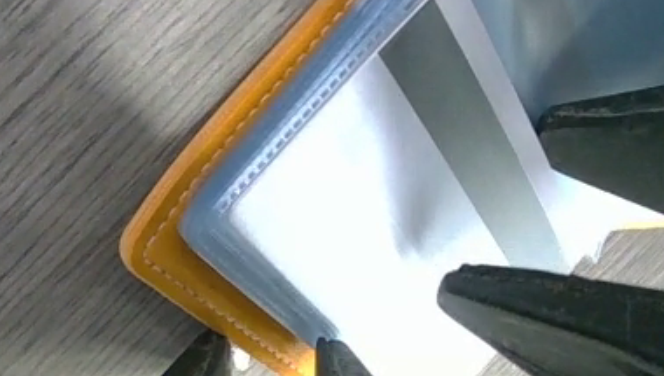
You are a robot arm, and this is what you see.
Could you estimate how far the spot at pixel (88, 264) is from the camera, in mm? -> 123
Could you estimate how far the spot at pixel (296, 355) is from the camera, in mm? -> 146
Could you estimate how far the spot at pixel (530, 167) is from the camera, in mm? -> 156
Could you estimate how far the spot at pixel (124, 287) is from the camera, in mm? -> 130
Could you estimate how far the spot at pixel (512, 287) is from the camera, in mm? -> 126
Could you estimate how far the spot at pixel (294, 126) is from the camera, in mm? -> 125
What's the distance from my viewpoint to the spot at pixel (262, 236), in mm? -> 128
